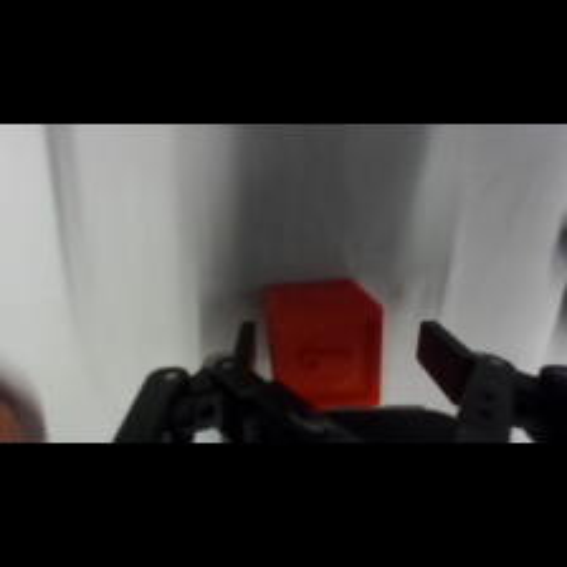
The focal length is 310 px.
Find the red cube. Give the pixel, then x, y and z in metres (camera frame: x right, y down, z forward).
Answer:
(322,342), at (0.019, 0.028, 0.151)

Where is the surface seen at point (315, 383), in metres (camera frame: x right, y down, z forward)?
(0.016, 0.049, 0.157)

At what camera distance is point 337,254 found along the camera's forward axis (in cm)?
18.8

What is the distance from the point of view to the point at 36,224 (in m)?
0.173

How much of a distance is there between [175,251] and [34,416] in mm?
156

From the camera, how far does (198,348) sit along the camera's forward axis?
202mm

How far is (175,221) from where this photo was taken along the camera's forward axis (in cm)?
17.7

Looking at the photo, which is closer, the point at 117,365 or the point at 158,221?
the point at 158,221

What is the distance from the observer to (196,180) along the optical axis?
0.171 metres

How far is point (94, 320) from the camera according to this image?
19.2cm

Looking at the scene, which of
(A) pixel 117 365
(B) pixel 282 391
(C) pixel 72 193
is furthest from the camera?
(A) pixel 117 365

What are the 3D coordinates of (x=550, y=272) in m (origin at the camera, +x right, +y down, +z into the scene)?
(0.175, -0.010, 0.201)

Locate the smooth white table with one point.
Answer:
(140,241)

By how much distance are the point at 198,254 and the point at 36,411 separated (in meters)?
0.160

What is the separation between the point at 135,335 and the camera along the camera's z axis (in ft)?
0.645

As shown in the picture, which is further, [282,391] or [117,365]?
[117,365]

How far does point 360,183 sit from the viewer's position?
17.7 cm

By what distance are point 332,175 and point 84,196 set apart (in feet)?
0.456

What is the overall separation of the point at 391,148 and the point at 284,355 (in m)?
0.129
